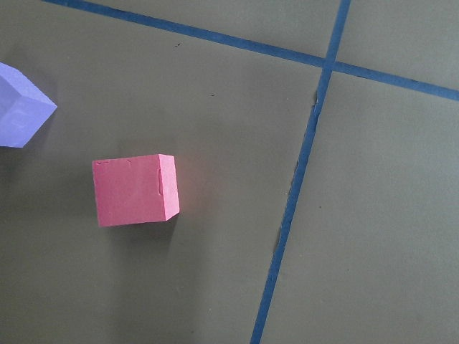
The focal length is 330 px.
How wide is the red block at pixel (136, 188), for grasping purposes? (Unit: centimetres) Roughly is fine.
Maybe 8 centimetres.
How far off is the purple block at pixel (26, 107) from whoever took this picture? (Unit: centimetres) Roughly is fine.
It's roughly 32 centimetres from the lens.
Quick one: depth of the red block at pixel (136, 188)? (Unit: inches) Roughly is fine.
12 inches or so.
